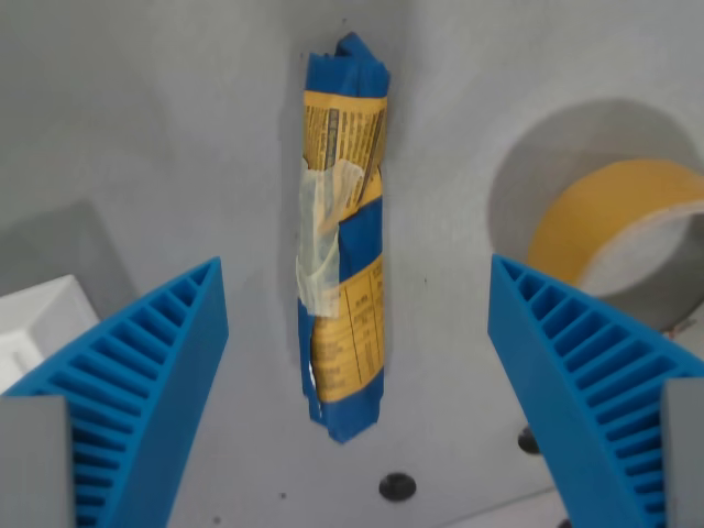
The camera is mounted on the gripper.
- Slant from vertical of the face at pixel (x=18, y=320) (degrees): 1
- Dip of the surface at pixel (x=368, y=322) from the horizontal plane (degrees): 52
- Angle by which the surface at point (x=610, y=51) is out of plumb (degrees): 90
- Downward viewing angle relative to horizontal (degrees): 67
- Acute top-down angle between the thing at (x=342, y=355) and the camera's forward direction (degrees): 1
